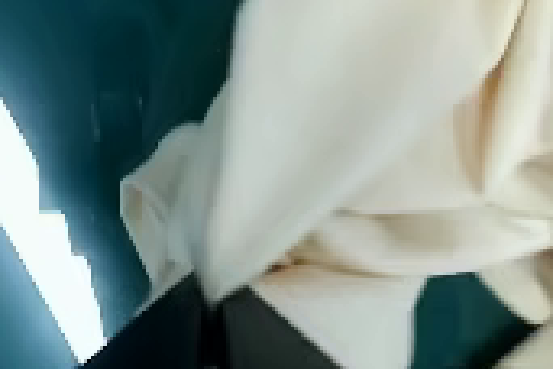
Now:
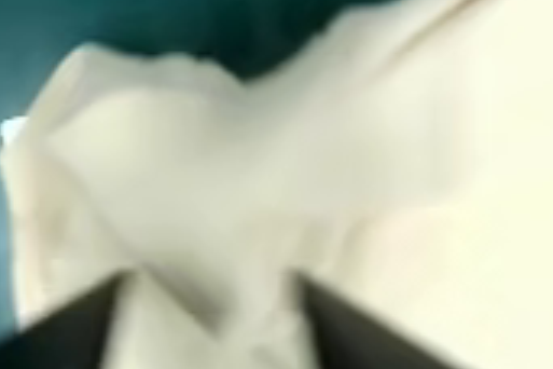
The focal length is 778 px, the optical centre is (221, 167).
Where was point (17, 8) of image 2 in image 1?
out of view
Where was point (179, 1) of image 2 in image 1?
out of view
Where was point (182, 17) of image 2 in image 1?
out of view
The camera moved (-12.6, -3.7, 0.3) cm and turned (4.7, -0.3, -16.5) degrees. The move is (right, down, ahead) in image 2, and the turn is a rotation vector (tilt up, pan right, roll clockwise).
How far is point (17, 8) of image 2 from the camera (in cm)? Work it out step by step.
Same point in image 1: out of view, so can't triangulate
Depth by eye ≈ 30.3 cm
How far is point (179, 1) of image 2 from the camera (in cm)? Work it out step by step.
Same point in image 1: out of view, so can't triangulate
Depth by eye ≈ 30.5 cm
